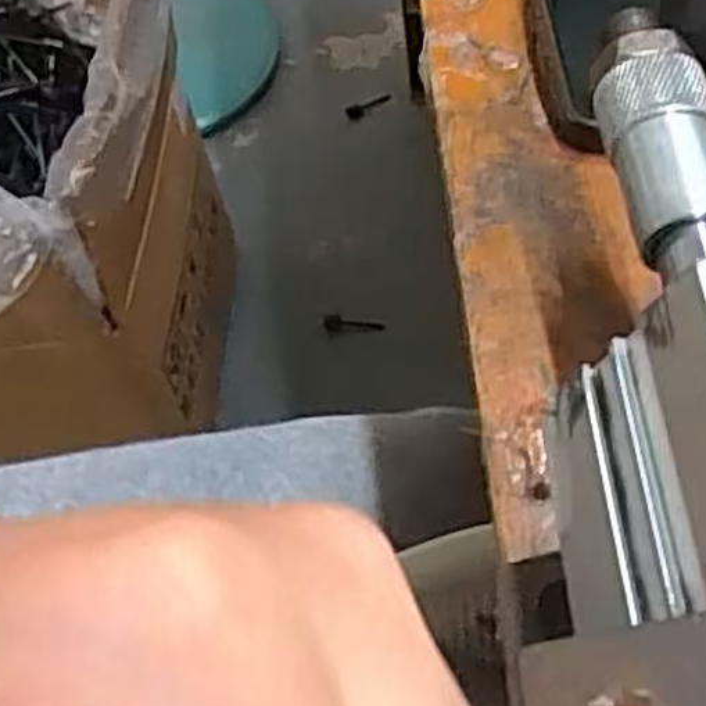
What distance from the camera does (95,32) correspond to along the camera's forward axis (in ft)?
2.817

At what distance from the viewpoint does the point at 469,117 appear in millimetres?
296

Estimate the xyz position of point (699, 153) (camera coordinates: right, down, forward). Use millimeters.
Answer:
(67, -38, 190)

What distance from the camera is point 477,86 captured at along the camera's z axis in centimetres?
30.1

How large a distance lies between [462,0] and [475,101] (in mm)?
46

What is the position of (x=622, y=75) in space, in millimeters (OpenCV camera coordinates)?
(56, -57, 202)

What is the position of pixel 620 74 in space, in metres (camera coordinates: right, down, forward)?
(0.055, -0.057, 0.202)

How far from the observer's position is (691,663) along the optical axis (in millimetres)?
121

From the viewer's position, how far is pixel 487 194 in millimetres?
281

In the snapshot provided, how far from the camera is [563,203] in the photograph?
276mm

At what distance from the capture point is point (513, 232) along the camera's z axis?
0.273 meters

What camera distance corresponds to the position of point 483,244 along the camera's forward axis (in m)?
0.272

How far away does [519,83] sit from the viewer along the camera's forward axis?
0.987 ft
